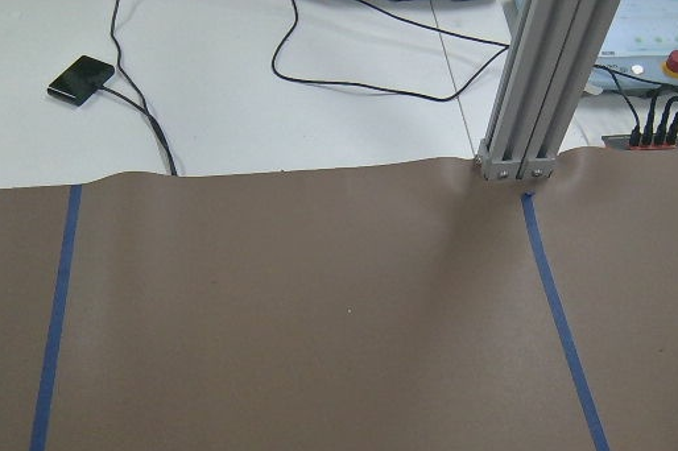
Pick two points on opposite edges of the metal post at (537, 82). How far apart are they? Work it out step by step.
True span: about 6.7 cm
Edge pixels: (504, 69), (578, 98)
Span in pixels = sqrt((578 - 504)^2 + (98 - 69)^2) = 79 px
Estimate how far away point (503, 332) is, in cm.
49.0
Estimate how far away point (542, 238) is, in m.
0.540
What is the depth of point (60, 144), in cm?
70.6
